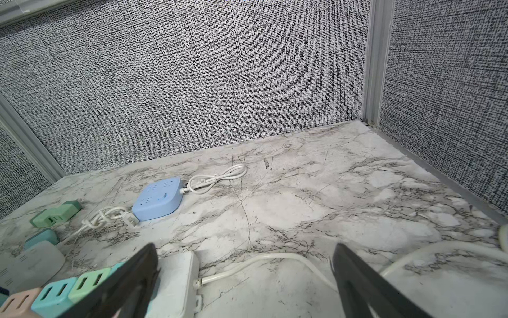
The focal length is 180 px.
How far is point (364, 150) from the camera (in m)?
0.421
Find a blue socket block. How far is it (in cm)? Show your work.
Position in the image: (159, 199)
Edge pixels: (132, 208), (179, 192)
Apparent size = sqrt((179 - 132)^2 + (208 - 192)^2) = 50 px
Actual size ≈ 10.5 cm
Depth = focal length * actual size / apparent size = 180 * 10.5 / 50 = 37.8 cm
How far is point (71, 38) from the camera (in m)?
0.511
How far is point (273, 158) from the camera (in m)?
0.481
